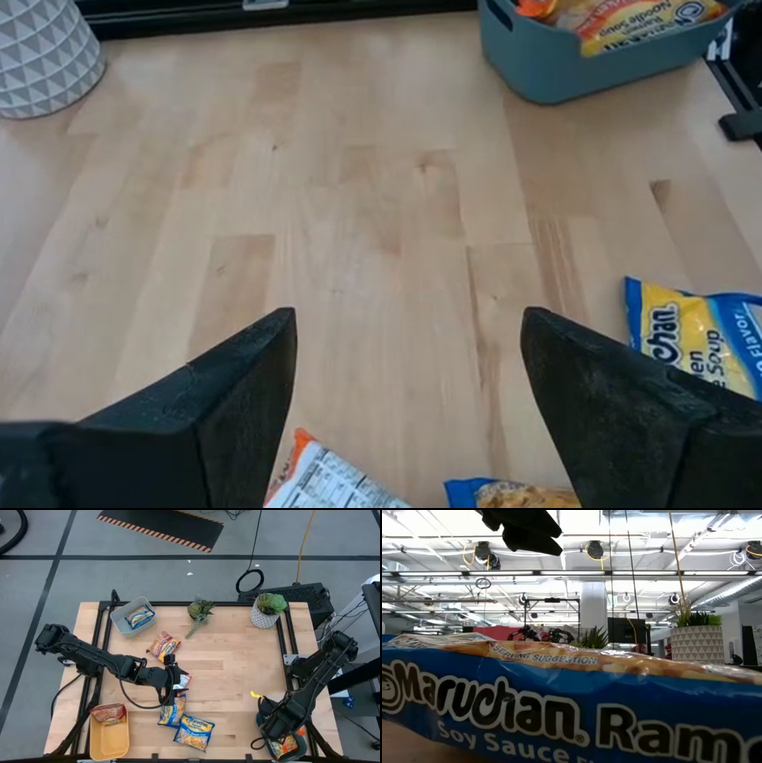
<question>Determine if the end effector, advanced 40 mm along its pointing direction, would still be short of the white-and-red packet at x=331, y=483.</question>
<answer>yes</answer>
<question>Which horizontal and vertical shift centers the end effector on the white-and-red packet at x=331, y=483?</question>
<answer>left 29 mm and down 122 mm</answer>
